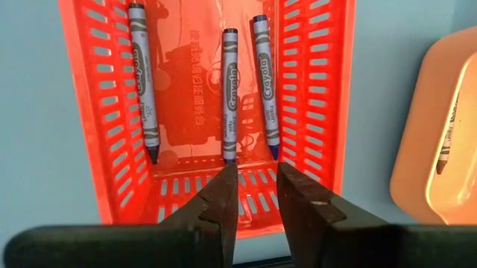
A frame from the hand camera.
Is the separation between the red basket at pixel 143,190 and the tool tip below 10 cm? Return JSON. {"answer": true}
